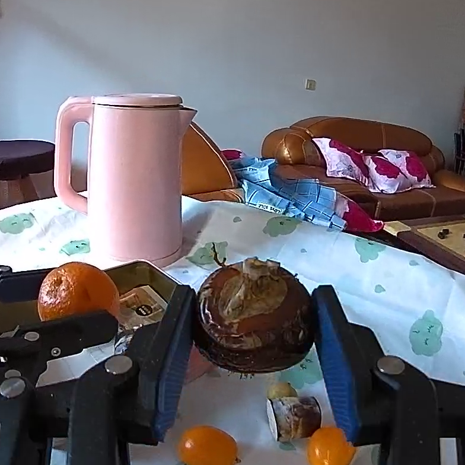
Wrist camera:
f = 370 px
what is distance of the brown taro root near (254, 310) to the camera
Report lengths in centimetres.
Close to 10.2 cm.
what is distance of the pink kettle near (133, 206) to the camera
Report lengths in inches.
I'd estimate 17.7 in.
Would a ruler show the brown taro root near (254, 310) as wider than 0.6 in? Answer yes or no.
yes
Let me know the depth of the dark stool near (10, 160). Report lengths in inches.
Its depth is about 65.5 in.
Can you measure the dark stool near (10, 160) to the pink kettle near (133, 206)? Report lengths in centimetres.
roughly 169.6 cm
